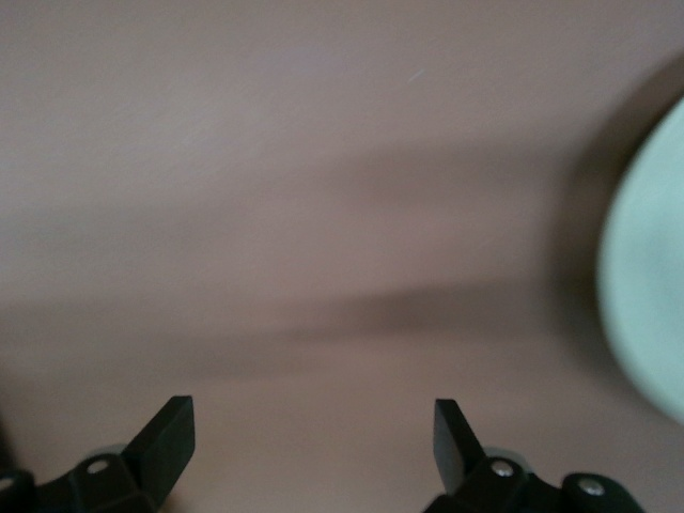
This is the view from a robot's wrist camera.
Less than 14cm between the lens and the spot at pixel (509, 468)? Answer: yep
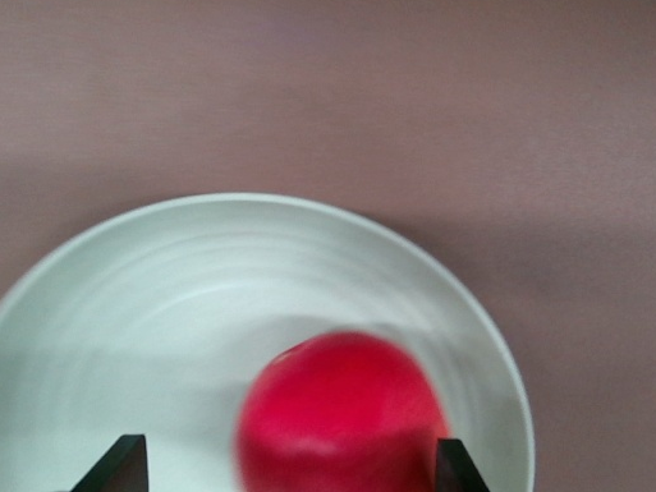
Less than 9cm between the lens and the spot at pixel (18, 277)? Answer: nope
